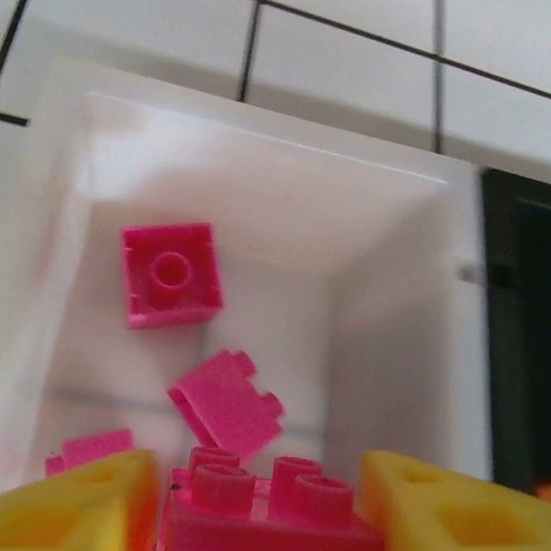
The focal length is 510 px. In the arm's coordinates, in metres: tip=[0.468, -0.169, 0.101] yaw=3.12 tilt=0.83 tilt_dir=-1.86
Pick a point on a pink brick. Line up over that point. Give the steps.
Pink brick: pixel (234, 543)
Spot straight below the gripper: (256, 475)
Gap right in the image ≈ -0.009 m
Gap up in the image ≈ -0.009 m
Image right, in the arm's axes = (cos(yaw), sin(yaw)) = (cos(3.12), sin(3.12)) = (-1.000, 0.022)
Image up, in the arm's axes = (-sin(yaw), cos(yaw)) = (-0.022, -1.000)
Move = gap right × image right + gap up × image up = -0.009 × (-1.000, 0.022) + (-0.009) × (-0.022, -1.000) = (0.009, 0.009) m
Target = tip + move = (0.468, -0.169) + (0.009, 0.009) = (0.477, -0.160) m
Length of the move = √(0.009² + 0.009²) = 0.013 m
Lined up before moving (within 0.02 m)? 0.013 < 0.02, so yes
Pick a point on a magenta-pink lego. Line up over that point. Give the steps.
Magenta-pink lego: pixel (169, 260)
Spot straight below the gripper: (256, 475)
Gap right in the image ≈ -0.010 m
Gap up in the image ≈ 0.067 m
Image right, in the arm's axes = (cos(yaw), sin(yaw)) = (cos(3.12), sin(3.12)) = (-1.000, 0.022)
Image up, in the arm's axes = (-sin(yaw), cos(yaw)) = (-0.022, -1.000)
Move = gap right × image right + gap up × image up = -0.010 × (-1.000, 0.022) + 0.067 × (-0.022, -1.000) = (0.009, -0.067) m
Target = tip + move = (0.468, -0.169) + (0.009, -0.067) = (0.477, -0.236) m
Length of the move = √(0.009² + (-0.067)²) = 0.068 m
Lined up before moving (within 0.02 m)? 0.068 ≥ 0.02, so no
